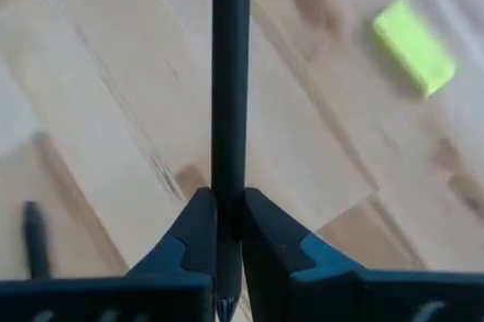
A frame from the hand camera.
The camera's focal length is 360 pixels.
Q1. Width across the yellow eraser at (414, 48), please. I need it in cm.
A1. about 2.1 cm

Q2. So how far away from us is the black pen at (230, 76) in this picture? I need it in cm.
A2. about 9.1 cm

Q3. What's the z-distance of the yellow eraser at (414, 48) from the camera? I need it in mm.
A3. about 177 mm

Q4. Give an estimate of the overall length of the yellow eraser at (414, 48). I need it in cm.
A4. about 4.7 cm

